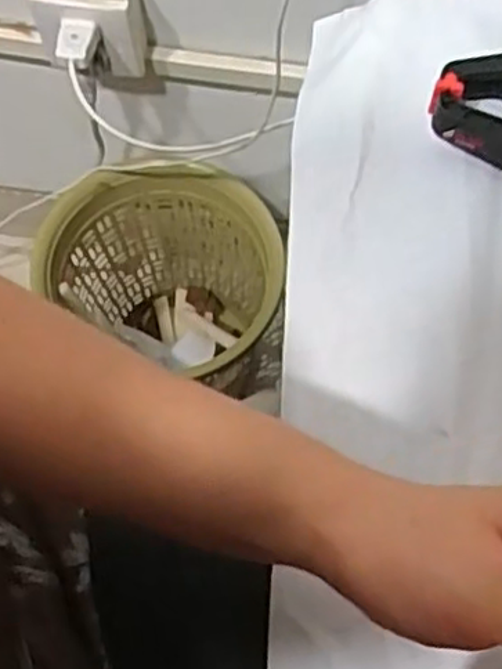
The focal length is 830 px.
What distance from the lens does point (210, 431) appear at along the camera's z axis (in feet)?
0.926

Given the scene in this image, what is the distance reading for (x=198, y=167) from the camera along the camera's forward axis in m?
0.940

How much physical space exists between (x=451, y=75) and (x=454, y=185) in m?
0.050

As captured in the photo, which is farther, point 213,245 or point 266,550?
point 213,245

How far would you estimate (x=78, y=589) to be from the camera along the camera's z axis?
424 mm

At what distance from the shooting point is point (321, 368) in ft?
1.330

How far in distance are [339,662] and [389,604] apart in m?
0.146

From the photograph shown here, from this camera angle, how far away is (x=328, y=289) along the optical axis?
41.6cm

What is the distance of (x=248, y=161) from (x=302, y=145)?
541 millimetres

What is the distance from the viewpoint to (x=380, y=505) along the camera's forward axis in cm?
24.9

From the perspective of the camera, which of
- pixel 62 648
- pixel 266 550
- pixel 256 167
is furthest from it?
pixel 256 167

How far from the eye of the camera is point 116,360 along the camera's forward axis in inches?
12.29

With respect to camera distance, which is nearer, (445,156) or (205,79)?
(445,156)

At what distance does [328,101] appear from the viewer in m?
0.446

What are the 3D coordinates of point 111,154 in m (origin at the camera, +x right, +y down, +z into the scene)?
(-0.153, -0.197, 0.964)

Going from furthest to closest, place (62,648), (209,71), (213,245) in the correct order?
1. (213,245)
2. (209,71)
3. (62,648)

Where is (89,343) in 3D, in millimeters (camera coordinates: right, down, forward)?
(-60, 4, 320)

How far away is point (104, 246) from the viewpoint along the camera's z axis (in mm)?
1038

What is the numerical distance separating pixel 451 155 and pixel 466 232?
4.4cm

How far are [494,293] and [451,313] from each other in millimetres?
21

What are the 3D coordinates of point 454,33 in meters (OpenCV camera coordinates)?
(0.103, -0.150, 0.431)

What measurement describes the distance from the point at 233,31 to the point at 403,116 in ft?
1.328
